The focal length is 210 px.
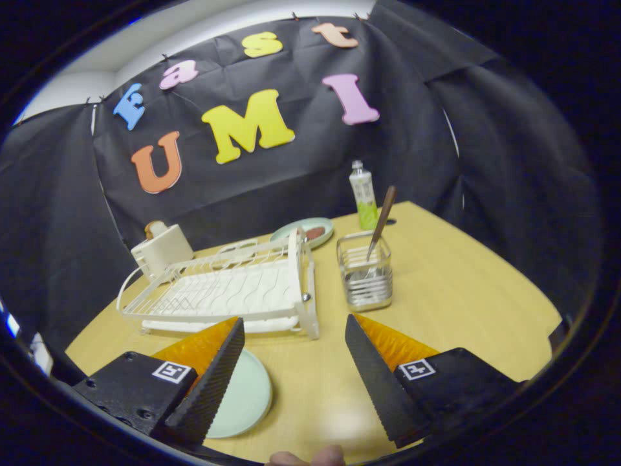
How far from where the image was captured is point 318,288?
0.384 metres

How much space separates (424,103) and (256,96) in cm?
77.5

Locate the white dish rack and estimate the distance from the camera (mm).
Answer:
(237, 291), 407 mm

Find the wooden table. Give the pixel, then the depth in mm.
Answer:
[457,303], 233 mm

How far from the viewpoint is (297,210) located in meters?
0.884

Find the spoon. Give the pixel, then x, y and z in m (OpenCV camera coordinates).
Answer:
(381, 223), at (0.112, -0.017, 0.317)

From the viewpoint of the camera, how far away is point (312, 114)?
29.27 inches

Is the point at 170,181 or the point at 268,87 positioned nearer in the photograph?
the point at 268,87

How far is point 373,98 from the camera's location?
0.697 metres

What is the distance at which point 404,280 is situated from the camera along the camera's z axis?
1.096 ft

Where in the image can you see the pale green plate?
(246, 397)

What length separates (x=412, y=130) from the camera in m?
0.736

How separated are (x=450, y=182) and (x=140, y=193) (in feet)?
5.031

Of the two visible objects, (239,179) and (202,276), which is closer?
(202,276)

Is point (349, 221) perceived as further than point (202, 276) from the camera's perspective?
Yes

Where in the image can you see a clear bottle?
(363, 194)

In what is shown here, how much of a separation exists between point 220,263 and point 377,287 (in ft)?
1.623

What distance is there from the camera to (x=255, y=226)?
907 millimetres

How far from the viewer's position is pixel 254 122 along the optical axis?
2.463ft

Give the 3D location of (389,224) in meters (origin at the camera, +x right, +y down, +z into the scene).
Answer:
(0.242, -0.031, 0.603)

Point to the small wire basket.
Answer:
[366, 272]

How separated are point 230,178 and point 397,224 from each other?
0.697 meters

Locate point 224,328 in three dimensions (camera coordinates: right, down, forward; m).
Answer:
(-0.057, 0.073, 0.117)
